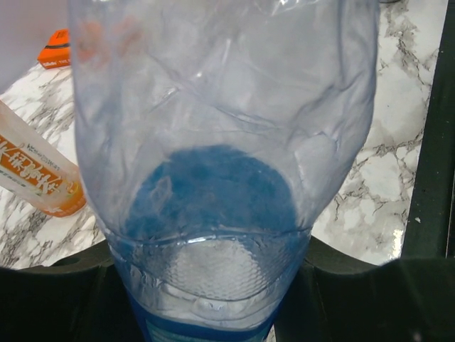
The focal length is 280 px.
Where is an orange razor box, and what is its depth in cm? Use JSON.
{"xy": [54, 56], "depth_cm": 53.5}
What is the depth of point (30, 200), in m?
0.30
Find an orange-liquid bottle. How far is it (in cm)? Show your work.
Pixel: (35, 171)
Edges: (10, 190), (49, 144)
Span in the image = √((49 − 10)² + (190 − 144)²) = 60 px
True span ≈ 5.8 cm
Depth = focal length × true span ÷ span in the image = 280 × 5.8 ÷ 60 = 27.1 cm
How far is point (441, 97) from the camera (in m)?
0.33
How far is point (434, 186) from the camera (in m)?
0.28
